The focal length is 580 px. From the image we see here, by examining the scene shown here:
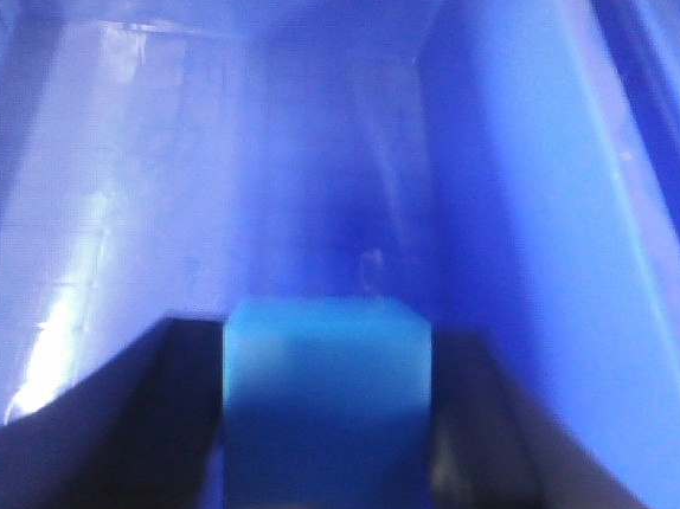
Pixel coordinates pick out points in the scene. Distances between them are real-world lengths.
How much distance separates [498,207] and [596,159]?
8.5cm

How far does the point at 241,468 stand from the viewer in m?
0.096

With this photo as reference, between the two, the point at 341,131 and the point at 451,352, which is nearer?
the point at 451,352

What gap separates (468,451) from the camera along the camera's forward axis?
7.8cm

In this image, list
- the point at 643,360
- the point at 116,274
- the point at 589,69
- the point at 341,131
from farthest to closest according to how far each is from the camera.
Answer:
the point at 341,131 → the point at 116,274 → the point at 589,69 → the point at 643,360

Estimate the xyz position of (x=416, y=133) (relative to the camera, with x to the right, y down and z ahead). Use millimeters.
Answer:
(59, -94, 452)

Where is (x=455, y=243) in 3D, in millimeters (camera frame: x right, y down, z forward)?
(74, -7, 381)

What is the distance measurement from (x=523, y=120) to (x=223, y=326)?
255 mm

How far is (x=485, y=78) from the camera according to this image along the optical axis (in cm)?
35.7

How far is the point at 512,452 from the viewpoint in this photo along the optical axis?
76 mm

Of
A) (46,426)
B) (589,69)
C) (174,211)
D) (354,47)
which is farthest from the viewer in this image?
(354,47)

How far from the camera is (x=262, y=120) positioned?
429 millimetres

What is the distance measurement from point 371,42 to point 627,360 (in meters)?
0.331

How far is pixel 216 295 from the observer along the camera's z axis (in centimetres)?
35.5

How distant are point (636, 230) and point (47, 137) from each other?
351mm

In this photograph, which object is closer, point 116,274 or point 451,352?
point 451,352

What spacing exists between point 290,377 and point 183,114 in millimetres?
363

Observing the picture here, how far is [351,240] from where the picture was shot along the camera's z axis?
1.291 feet

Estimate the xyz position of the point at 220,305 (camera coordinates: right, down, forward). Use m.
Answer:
(-0.072, 0.031, 0.352)

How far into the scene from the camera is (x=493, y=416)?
0.275 ft

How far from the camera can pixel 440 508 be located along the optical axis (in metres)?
0.089

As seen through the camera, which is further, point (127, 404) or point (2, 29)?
point (2, 29)

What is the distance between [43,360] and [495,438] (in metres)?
0.300
